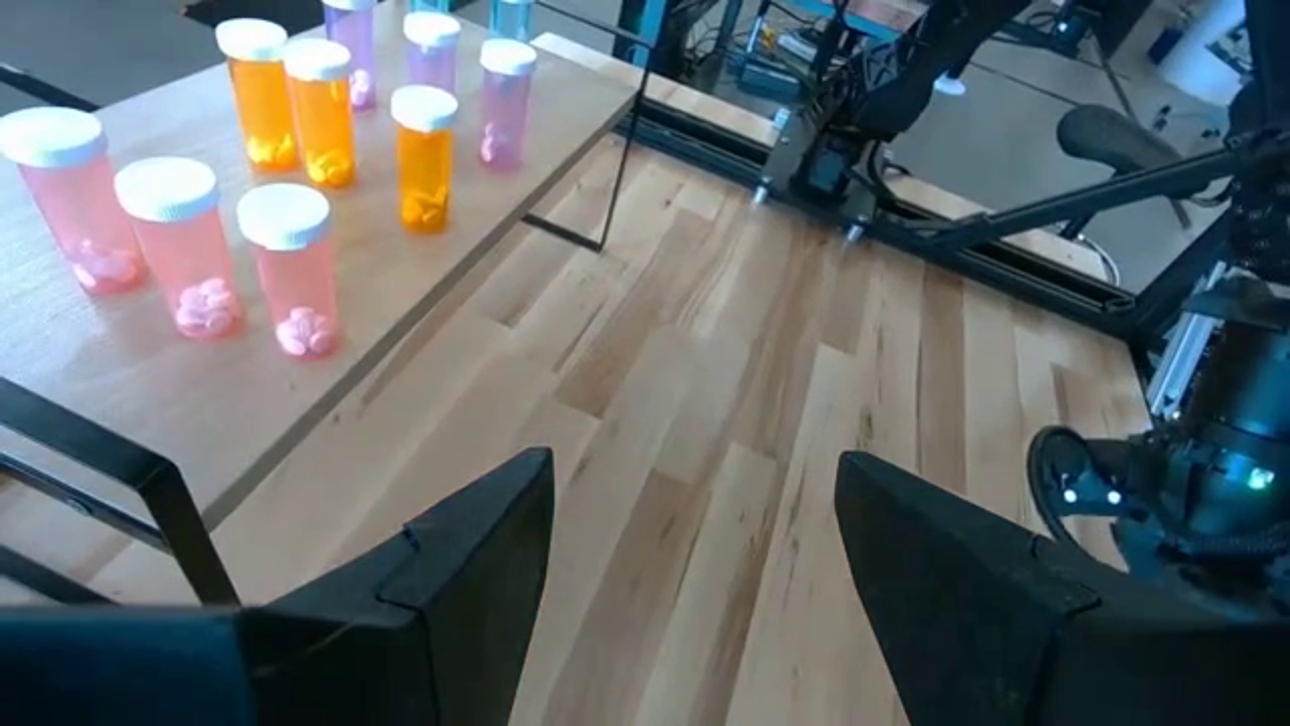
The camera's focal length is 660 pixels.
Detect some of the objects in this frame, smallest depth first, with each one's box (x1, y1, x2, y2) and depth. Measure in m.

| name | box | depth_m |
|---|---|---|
| pink pill bottle | [115, 157, 244, 339] | 0.197 |
| pink pill bottle | [0, 107, 147, 294] | 0.202 |
| pink pill bottle | [236, 184, 341, 359] | 0.202 |
| orange pill bottle | [391, 85, 458, 232] | 0.264 |
| orange pill bottle | [216, 18, 298, 173] | 0.271 |
| orange pill bottle | [284, 38, 357, 188] | 0.271 |
| pink pill bottle | [480, 38, 536, 169] | 0.316 |
| pink pill bottle | [403, 12, 462, 93] | 0.318 |

